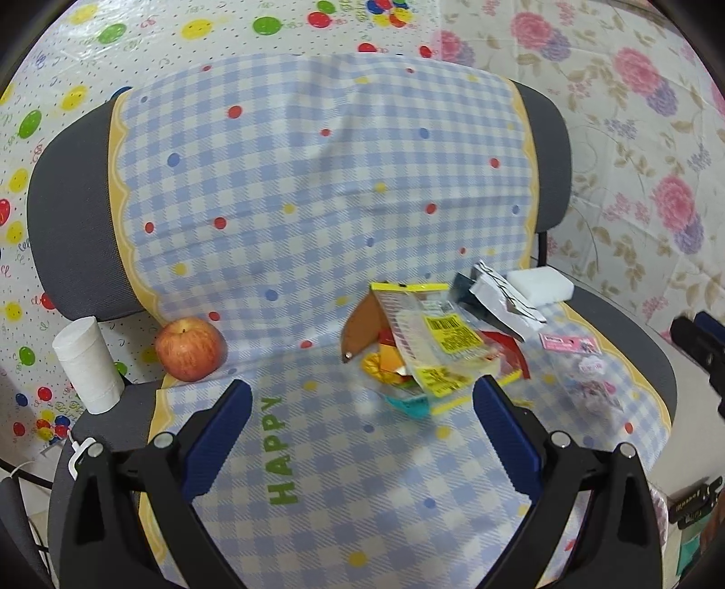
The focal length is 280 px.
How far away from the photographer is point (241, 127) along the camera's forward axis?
8.34 inches

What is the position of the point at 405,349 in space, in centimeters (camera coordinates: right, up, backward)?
(4.4, -4.3, -27.0)

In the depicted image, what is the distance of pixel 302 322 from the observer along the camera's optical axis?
33.7cm

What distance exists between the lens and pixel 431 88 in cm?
27.1

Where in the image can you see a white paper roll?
(88, 364)

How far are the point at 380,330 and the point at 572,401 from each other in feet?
0.78

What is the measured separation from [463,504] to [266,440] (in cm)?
17.1

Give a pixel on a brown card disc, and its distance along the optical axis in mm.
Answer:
(362, 326), 324 mm

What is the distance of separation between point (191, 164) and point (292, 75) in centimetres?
13.6

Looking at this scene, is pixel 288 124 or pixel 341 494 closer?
pixel 341 494

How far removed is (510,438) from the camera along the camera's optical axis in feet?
0.24

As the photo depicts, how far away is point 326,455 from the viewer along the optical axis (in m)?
0.20

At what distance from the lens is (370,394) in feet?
0.84

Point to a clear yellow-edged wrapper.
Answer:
[435, 340]

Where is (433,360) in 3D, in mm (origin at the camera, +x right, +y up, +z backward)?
(70, -53, -259)

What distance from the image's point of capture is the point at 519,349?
29.5 centimetres

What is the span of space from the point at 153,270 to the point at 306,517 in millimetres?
279

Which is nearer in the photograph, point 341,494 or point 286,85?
point 341,494

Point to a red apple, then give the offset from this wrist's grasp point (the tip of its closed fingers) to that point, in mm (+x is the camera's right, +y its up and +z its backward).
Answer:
(190,349), offset (-183, -12, -128)

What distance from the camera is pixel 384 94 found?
0.26 meters

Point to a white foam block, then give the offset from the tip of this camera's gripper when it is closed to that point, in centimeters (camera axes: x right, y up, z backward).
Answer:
[538, 285], offset (27.6, 6.6, -23.8)

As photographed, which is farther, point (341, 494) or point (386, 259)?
point (386, 259)

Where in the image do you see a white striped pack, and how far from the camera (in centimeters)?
(503, 294), 32.1 centimeters
